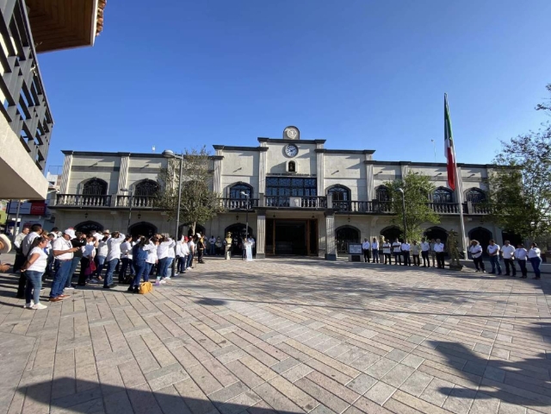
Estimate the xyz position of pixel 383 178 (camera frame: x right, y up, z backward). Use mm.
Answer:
(10596, 2744, -24969)

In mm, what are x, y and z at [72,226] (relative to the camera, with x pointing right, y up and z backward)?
(-18018, -1721, -22625)

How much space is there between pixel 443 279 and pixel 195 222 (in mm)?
14748

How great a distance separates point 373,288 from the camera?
8039 millimetres

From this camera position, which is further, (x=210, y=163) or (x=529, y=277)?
(x=210, y=163)

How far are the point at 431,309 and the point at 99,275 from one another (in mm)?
9689

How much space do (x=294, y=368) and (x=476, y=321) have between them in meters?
4.19

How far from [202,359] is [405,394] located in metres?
2.26

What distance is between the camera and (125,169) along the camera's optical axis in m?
24.3

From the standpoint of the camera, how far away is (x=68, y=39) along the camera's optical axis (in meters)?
5.28

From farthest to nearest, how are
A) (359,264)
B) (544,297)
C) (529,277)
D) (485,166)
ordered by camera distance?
(485,166) → (359,264) → (529,277) → (544,297)

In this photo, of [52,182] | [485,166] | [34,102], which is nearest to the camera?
[34,102]

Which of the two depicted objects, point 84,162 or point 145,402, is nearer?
point 145,402

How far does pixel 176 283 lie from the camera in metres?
8.30

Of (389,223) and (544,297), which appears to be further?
(389,223)

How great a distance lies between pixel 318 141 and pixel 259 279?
18.9 metres

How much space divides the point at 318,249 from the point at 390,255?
19.7 feet

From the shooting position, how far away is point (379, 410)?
2270 mm

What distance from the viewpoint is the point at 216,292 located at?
6.91 metres

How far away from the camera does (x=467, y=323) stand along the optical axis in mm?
4816

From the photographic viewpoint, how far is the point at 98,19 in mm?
5355

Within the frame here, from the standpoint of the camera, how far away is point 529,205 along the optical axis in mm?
15164

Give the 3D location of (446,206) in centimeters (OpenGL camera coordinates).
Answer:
(1600, 4, -2384)
